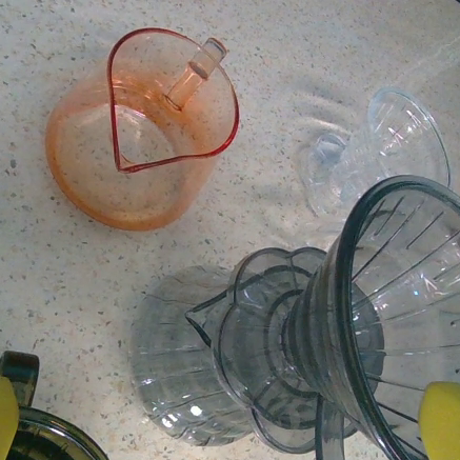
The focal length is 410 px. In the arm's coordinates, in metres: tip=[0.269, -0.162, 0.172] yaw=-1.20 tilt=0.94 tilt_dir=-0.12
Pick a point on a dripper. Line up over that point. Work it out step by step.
Dripper: at (421, 317)
Spot straight below the gripper: (56, 393)
Offset right in the picture ≈ 0.123 m
Offset up in the picture ≈ 0.034 m
Picture right, in the arm's axes = (cos(yaw), sin(yaw)) = (cos(-1.20), sin(-1.20)) = (0.362, -0.932)
Picture up, in the arm's axes = (-sin(yaw), cos(yaw)) = (0.932, 0.362)
Move = offset right × picture right + offset up × picture up = 0.123 × (0.362, -0.932) + 0.034 × (0.932, 0.362) = (0.076, -0.102) m
Goal = tip + move = (0.269, -0.162) + (0.076, -0.102) = (0.345, -0.264) m
Distance to move = √(0.076² + (-0.102)²) = 0.127 m
Lined up to begin with (within 0.02 m)? 0.127 ≥ 0.02, so no
